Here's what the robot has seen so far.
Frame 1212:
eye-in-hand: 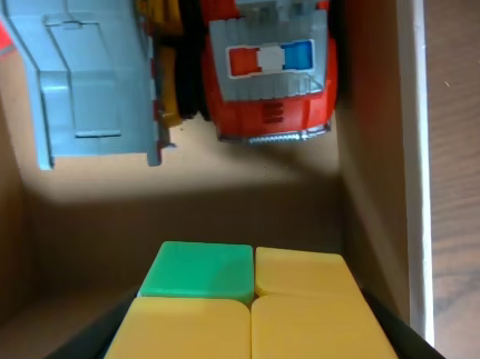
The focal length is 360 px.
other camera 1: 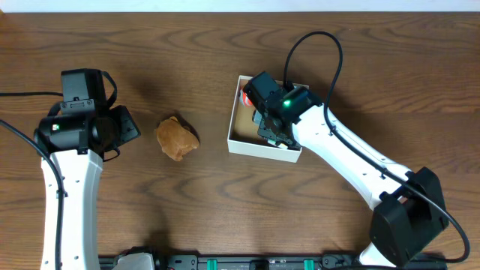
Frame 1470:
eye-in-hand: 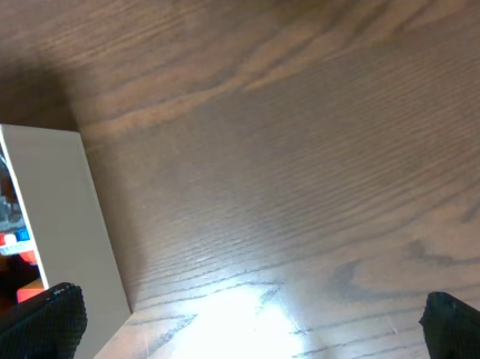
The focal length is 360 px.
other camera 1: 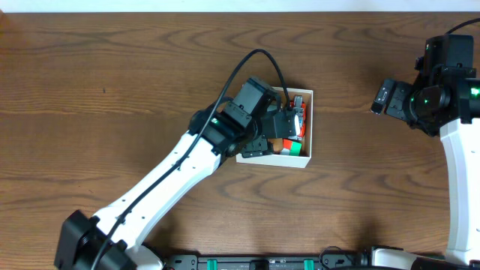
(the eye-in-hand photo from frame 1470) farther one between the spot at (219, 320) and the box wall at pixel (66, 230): The spot at (219, 320).
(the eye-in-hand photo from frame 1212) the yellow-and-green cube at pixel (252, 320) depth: 72 mm.
